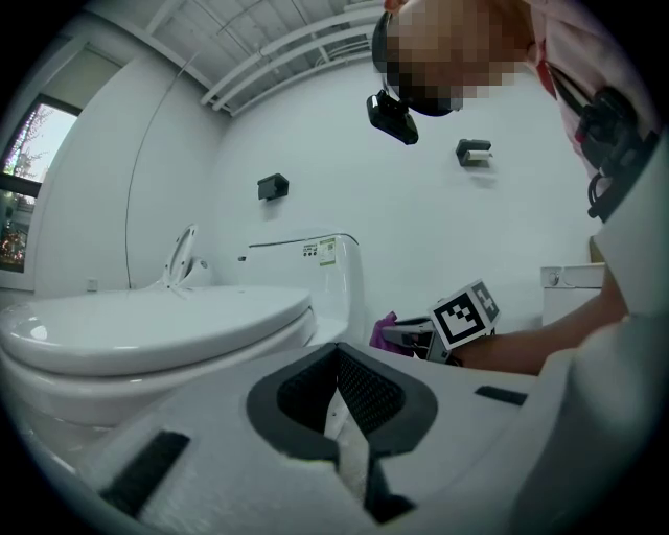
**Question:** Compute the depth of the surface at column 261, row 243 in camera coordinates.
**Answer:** Roughly 0.506 m from the viewpoint.

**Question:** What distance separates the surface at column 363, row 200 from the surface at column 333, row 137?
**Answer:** The distance is about 0.518 m.

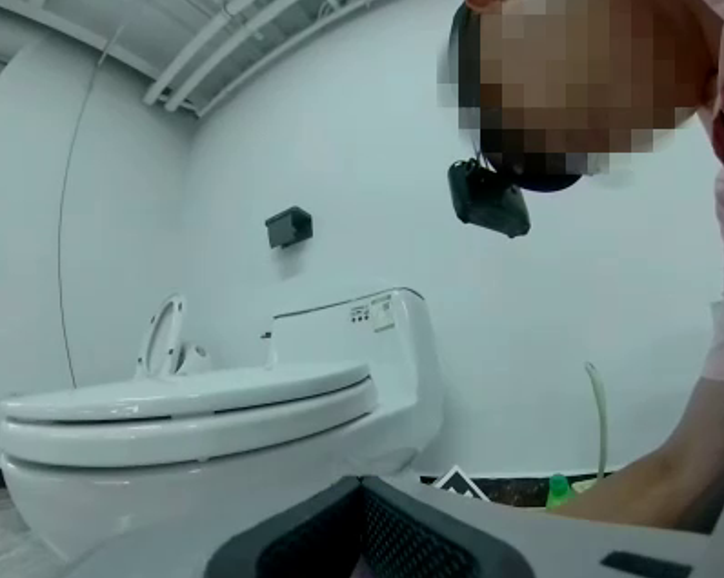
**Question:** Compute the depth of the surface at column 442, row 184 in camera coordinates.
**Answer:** Roughly 0.919 m from the viewpoint.

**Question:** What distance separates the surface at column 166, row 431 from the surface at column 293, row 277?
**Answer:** The distance is about 1.016 m.

